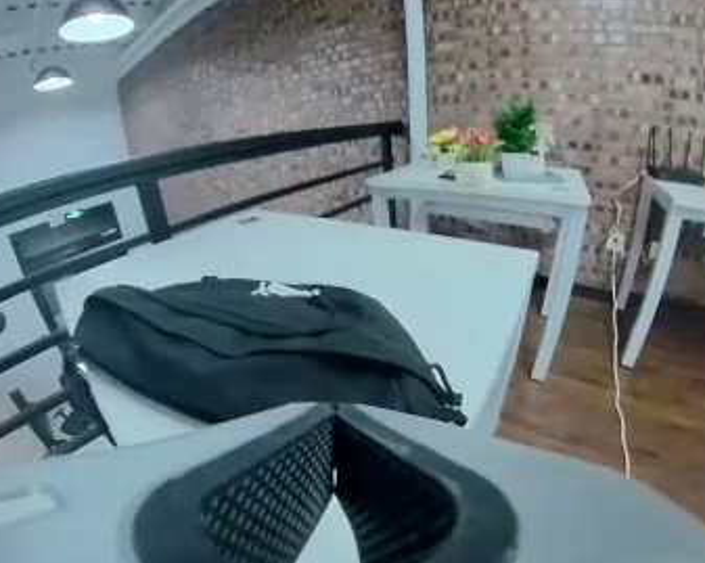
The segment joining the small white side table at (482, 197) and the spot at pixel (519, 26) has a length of 115.8 cm.
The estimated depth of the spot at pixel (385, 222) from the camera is 135.1 cm.
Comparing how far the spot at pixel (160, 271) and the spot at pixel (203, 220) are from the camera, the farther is the spot at pixel (203, 220).
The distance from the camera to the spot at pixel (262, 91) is 246.5 cm.
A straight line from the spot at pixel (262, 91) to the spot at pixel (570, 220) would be 263.9 cm long.
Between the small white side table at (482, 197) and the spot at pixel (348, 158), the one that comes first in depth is the small white side table at (482, 197).
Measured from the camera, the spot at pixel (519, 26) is 126.7 cm away.
